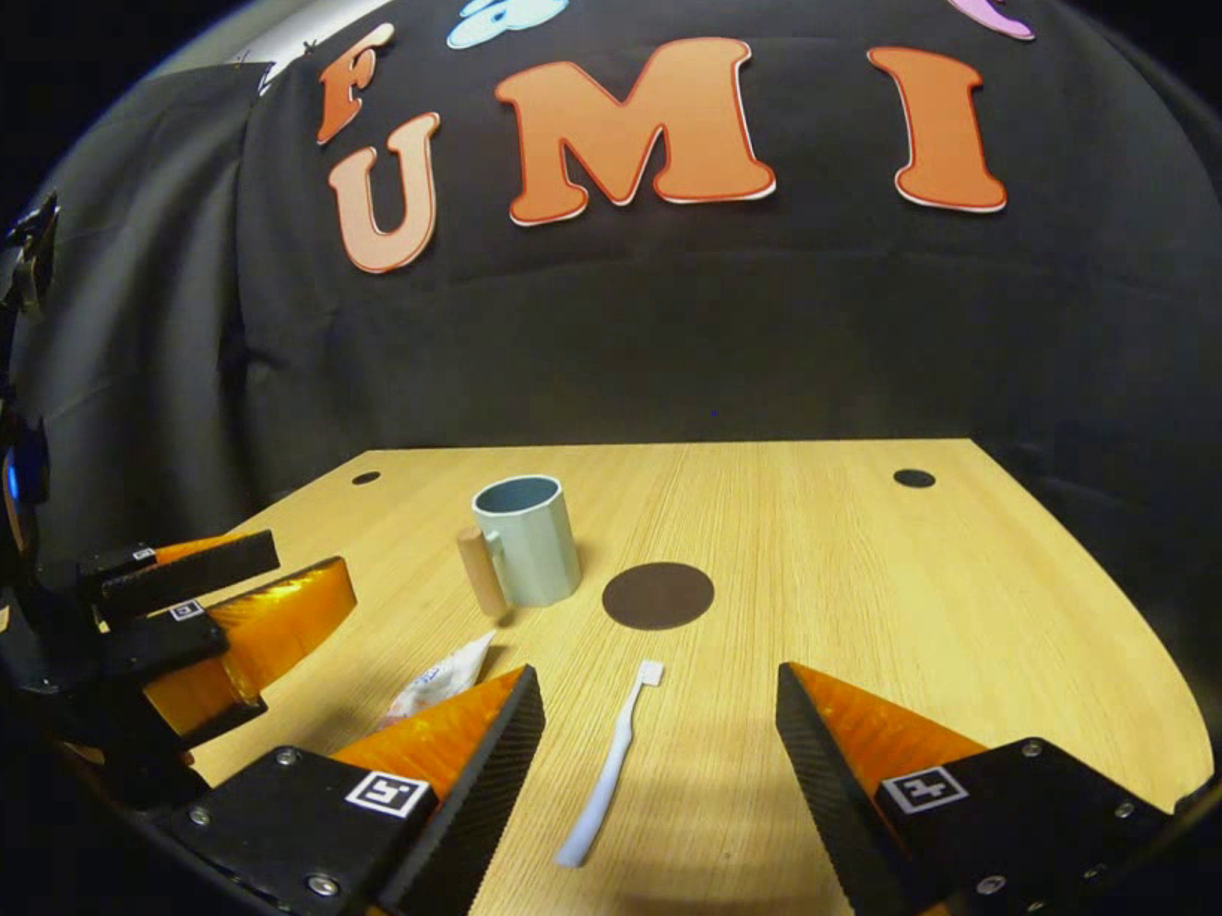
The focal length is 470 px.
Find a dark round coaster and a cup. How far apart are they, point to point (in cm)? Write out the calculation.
Dark round coaster: at (658, 594), depth ≈ 38.2 cm
Cup: at (519, 546), depth ≈ 35.7 cm
Gap across the image ≈ 11.9 cm
Depth gap = 38.2 - 35.7 = 2.5 cm
Total distance = √(gap across the image² + depth gap²) = √(11.9² + 2.5²) = 12.2 cm
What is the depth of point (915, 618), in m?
0.306
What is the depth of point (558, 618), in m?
0.363
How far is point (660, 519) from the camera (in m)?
0.501
